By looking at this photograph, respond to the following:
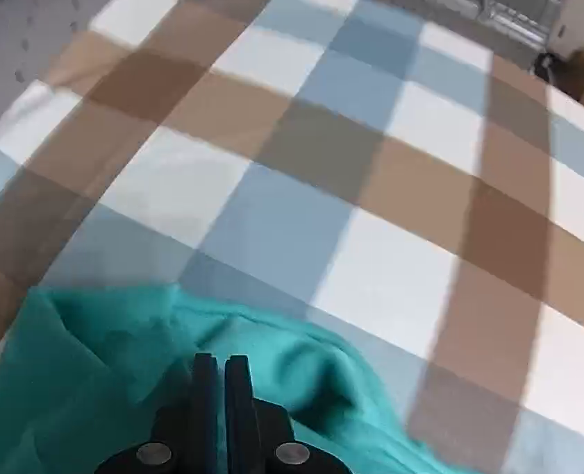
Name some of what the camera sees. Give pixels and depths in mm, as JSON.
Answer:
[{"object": "checked cloth", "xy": [344, 164], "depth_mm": 229}]

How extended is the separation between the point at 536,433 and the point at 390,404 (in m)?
0.084

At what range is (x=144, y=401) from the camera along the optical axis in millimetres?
125

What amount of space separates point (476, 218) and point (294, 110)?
121mm

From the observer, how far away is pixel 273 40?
279 mm

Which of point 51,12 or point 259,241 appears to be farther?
point 51,12

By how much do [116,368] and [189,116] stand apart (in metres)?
0.153

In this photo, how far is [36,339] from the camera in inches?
5.51

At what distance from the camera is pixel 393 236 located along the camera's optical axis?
0.210 metres

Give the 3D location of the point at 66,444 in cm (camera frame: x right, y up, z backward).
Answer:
(-7.2, -6.9, -11.3)

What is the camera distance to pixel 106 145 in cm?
21.7

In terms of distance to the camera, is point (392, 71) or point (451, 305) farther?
point (392, 71)

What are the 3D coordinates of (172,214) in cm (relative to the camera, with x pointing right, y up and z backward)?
(-5.7, 1.1, -20.0)

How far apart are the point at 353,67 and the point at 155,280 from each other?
0.634 feet

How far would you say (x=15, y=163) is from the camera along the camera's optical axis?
205mm

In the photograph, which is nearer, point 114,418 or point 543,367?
point 114,418

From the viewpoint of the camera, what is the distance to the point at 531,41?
0.859 m

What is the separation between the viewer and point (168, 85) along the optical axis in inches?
9.67
